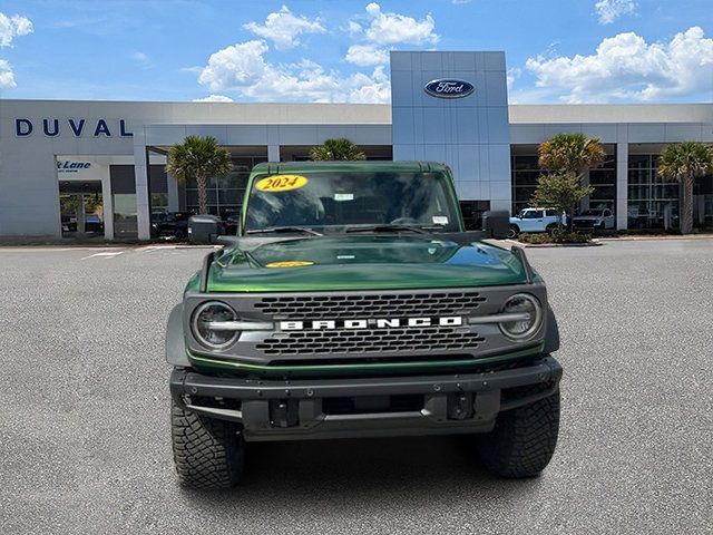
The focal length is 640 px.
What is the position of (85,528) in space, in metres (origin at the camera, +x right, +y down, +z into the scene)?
(-1.43, 1.37, 3.34)

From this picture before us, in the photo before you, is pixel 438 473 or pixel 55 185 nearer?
pixel 438 473

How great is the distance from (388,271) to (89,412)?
3.31 metres

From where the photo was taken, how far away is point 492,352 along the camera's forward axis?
325cm

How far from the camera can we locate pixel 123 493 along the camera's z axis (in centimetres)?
376

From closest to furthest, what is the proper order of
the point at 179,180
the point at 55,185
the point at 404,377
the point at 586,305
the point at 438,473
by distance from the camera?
the point at 404,377, the point at 438,473, the point at 586,305, the point at 179,180, the point at 55,185

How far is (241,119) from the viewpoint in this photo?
133 ft

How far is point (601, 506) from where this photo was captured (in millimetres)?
3488

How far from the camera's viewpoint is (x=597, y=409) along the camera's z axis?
5133mm

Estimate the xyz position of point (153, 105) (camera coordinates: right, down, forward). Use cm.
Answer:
(-1250, -996, 3912)

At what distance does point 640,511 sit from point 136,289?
37.8 ft

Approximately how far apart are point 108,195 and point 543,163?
91.6 feet

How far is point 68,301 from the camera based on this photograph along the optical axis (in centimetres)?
1165

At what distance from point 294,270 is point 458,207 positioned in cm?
199

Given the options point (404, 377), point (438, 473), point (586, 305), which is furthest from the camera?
point (586, 305)

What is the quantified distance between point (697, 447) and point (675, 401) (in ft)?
3.53

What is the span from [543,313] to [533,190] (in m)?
43.6

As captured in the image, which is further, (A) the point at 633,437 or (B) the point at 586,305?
(B) the point at 586,305

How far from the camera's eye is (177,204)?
43.0 meters

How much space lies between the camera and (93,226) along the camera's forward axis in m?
52.5

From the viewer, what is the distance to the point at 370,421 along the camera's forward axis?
314 centimetres

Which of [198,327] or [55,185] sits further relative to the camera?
[55,185]

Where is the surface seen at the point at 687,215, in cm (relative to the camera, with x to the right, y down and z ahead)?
(1891, -296, 3631)
